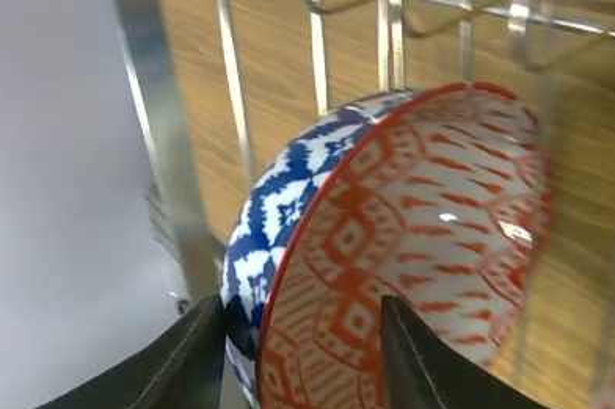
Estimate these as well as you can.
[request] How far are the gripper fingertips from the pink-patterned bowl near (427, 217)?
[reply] about 4.0cm
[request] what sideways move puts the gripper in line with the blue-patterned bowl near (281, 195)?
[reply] left: 0.5cm
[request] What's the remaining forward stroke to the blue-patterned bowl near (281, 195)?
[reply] about 1.7cm
